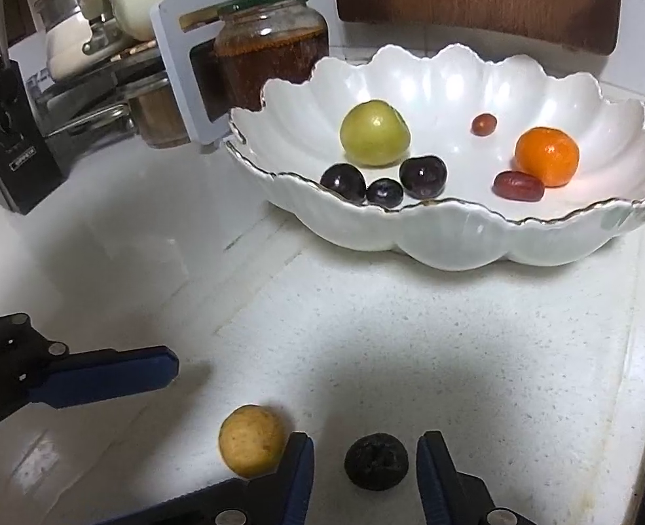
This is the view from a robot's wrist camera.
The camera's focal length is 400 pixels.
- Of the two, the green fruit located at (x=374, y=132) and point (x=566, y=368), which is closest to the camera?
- The green fruit located at (x=374, y=132) and point (x=566, y=368) differ in depth, and the closer of them is point (x=566, y=368).
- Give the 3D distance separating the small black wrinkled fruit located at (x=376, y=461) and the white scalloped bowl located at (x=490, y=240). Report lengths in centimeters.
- The small black wrinkled fruit located at (x=376, y=461) and the white scalloped bowl located at (x=490, y=240) sit about 9 cm from each other.
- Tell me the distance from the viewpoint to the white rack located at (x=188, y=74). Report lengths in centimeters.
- By my estimate, the white rack located at (x=188, y=74) is 33 cm from the camera.
